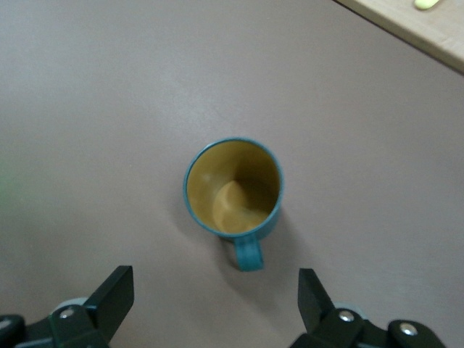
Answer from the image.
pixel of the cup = column 233, row 194
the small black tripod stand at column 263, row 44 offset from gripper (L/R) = Not in this picture
